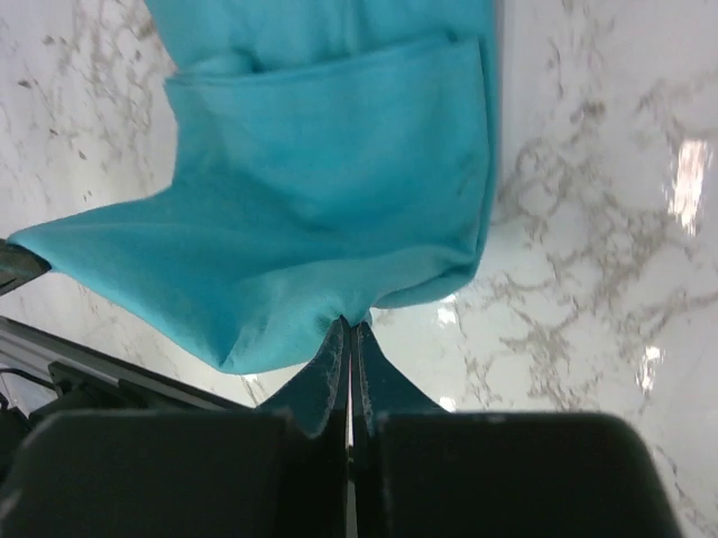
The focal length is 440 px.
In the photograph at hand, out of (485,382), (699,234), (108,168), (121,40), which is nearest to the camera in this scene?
(699,234)

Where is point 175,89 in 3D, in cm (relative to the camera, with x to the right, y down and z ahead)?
(-11.4, -11.4, 27.4)

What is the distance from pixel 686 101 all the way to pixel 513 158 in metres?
0.066

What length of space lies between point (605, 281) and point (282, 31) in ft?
0.659

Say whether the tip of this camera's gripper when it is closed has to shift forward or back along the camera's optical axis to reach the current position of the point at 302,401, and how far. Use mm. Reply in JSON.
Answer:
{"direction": "back", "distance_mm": 67}

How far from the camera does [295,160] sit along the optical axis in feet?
0.782

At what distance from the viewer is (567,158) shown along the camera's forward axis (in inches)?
7.60

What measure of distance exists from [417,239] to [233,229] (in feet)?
0.319

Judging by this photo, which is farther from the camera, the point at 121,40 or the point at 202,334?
the point at 121,40

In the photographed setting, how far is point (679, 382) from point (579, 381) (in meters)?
0.042

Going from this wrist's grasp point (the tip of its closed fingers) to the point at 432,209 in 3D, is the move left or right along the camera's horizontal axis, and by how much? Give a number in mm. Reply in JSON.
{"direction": "right", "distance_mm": 39}

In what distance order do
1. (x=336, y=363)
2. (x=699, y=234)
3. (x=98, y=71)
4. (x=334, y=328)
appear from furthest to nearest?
(x=98, y=71) → (x=699, y=234) → (x=334, y=328) → (x=336, y=363)

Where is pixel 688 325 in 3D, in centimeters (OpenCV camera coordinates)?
(14.5, 2.4, 19.0)

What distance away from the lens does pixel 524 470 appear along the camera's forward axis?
31mm

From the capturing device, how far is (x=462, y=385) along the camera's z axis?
0.854ft

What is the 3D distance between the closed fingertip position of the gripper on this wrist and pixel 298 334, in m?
0.021

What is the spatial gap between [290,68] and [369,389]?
186mm

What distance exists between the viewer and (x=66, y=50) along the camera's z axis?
1.142 ft

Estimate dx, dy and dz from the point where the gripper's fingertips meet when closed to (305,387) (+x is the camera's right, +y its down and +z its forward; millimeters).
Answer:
(-9, 3, -59)

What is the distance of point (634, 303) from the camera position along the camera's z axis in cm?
19.8

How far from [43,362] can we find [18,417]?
144 mm

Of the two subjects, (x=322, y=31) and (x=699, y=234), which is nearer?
(x=699, y=234)

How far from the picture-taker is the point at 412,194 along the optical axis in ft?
0.711

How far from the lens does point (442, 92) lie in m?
0.195

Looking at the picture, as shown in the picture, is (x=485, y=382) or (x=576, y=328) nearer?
(x=576, y=328)

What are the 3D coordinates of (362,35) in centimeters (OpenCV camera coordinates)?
(0.3, -11.0, 20.4)

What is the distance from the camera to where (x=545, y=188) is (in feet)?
0.662
